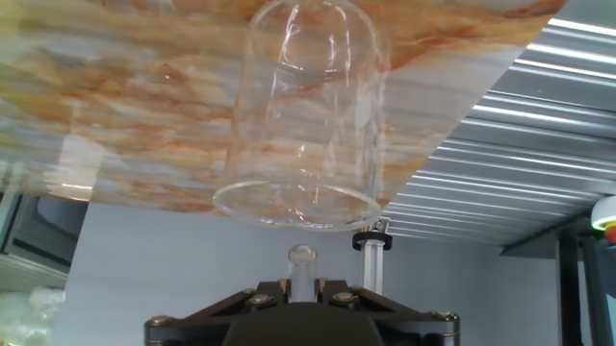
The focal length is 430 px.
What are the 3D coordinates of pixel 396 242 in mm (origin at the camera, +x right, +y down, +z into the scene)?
(168, 145, 856)

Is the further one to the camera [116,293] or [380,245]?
[116,293]

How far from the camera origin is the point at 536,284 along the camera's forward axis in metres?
0.854

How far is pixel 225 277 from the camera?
857mm

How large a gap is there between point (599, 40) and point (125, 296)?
0.838 m

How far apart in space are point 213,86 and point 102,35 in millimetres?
87

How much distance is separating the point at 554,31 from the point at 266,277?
705 mm

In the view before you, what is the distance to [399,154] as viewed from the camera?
17.61 inches

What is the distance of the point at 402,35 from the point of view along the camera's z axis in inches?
11.06

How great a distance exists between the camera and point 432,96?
0.344m

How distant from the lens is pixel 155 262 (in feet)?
2.809

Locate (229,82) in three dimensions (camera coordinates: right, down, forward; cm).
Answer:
(-6.5, -7.0, 34.8)

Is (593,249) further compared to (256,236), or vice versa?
(256,236)

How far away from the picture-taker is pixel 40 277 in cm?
113.6

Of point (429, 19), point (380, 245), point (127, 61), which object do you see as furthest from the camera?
point (380, 245)

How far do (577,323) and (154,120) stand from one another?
2.053ft

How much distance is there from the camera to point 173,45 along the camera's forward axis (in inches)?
12.20

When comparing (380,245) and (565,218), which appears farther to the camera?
(380,245)

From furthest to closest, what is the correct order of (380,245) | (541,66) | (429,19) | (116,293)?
(116,293) → (380,245) → (541,66) → (429,19)

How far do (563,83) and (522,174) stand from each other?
0.571 feet

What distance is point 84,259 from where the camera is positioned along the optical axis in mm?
849

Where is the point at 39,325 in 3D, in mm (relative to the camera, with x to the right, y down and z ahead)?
(-917, 530, 1475)

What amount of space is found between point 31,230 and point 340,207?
31.96 inches
